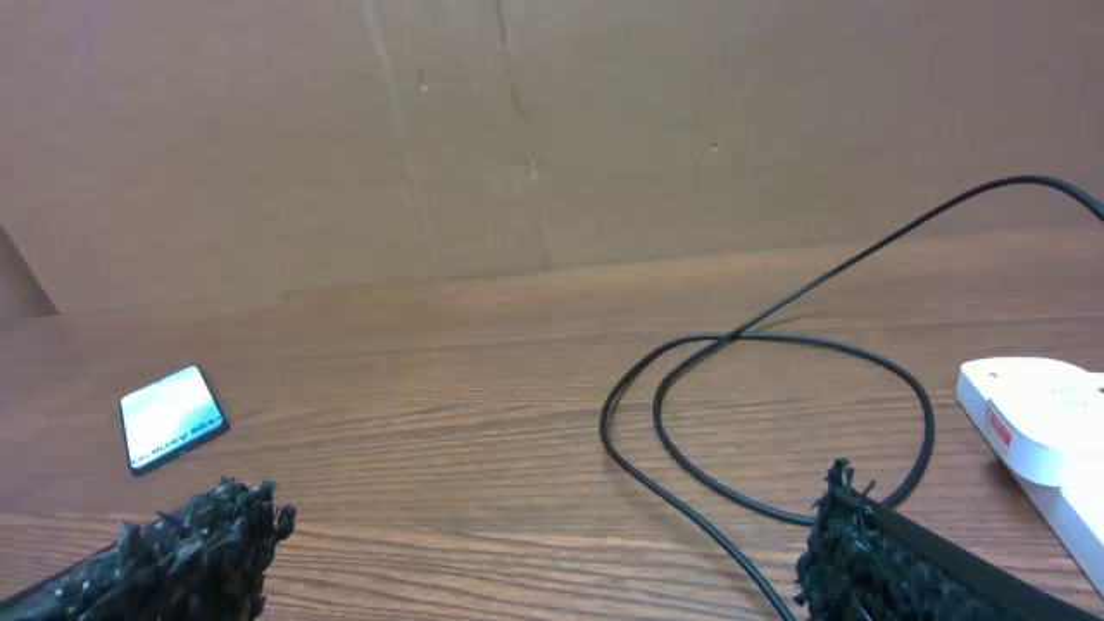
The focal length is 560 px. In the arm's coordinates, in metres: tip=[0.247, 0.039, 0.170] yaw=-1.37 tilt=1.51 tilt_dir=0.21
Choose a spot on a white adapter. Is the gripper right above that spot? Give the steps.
White adapter: at (1028, 397)
Spot straight below the gripper: below the picture
Gap right in the picture ≈ 0.213 m
Gap up in the picture ≈ 0.153 m
Picture right, in the arm's axes = (cos(yaw), sin(yaw)) = (cos(-1.37), sin(-1.37)) = (0.199, -0.980)
Picture up, in the arm's axes = (-sin(yaw), cos(yaw)) = (0.980, 0.199)
Move = gap right × picture right + gap up × picture up = 0.213 × (0.199, -0.980) + 0.153 × (0.980, 0.199) = (0.192, -0.178) m
Goal = tip + move = (0.247, 0.039) + (0.192, -0.178) = (0.439, -0.139) m
Distance to move = √(0.192² + (-0.178)²) = 0.262 m
Lined up (within 0.02 m)? 0.262 ≥ 0.02, so no
